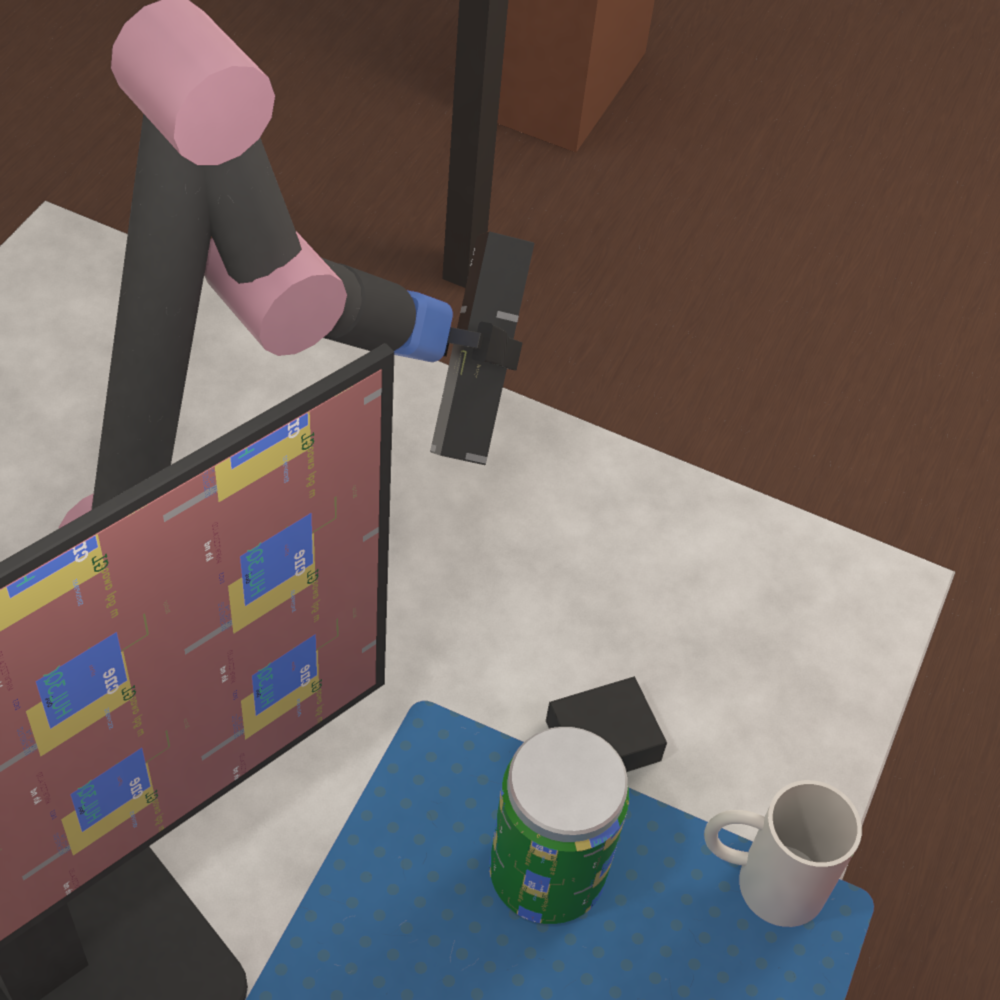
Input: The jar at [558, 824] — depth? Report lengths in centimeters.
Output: 106.2 cm
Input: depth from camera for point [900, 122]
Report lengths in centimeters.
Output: 309.7 cm
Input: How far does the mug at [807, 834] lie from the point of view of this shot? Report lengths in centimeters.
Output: 120.0 cm
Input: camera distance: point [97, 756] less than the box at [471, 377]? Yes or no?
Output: yes
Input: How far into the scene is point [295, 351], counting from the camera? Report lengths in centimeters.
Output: 106.2 cm
